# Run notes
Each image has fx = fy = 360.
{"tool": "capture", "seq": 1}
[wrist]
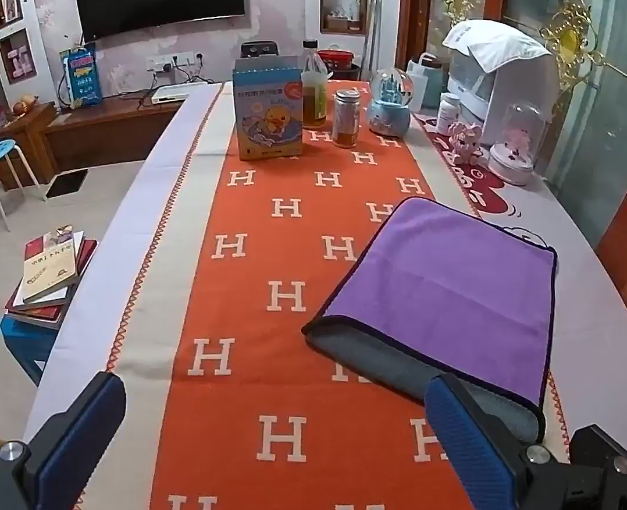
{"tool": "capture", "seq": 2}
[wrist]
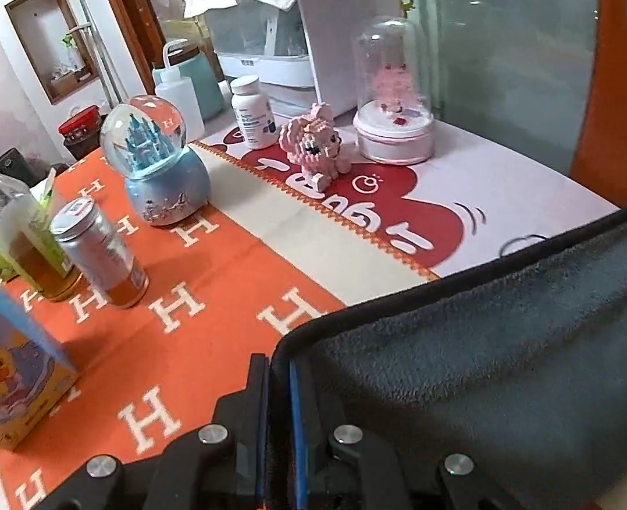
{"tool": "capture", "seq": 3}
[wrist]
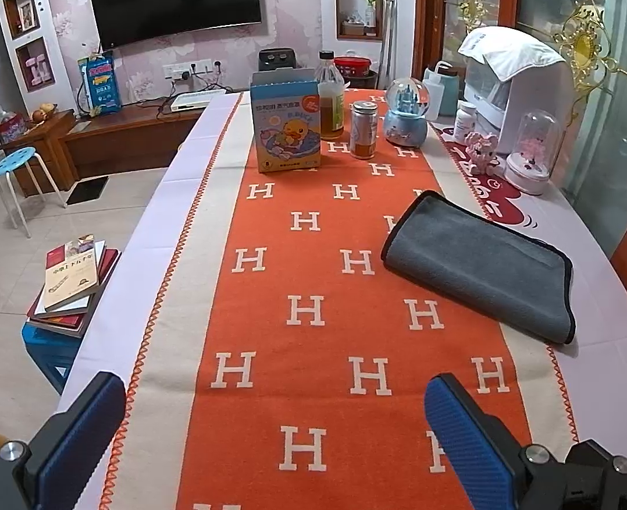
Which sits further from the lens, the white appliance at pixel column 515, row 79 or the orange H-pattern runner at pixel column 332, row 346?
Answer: white appliance
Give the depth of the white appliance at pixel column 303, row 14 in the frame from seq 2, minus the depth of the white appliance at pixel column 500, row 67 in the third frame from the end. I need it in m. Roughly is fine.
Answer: -0.25
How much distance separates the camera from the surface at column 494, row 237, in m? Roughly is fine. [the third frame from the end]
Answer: 0.53
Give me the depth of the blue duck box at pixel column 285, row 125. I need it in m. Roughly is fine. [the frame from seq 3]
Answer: 0.61
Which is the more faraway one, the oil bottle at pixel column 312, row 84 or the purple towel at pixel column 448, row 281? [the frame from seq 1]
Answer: oil bottle
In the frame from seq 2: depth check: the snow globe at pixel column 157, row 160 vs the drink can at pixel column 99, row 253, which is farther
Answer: snow globe
